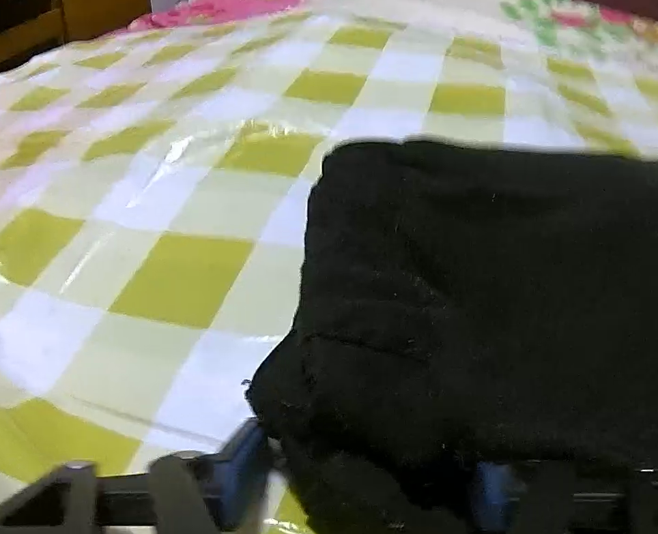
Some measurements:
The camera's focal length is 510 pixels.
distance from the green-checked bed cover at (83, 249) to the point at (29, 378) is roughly 8.6 centimeters
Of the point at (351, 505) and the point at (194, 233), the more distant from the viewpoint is the point at (194, 233).
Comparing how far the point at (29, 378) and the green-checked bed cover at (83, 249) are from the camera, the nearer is the point at (29, 378).
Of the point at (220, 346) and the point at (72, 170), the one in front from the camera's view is the point at (220, 346).
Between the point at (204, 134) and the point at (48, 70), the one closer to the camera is the point at (204, 134).
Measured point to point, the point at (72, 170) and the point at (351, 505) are 29.3 centimeters apart.
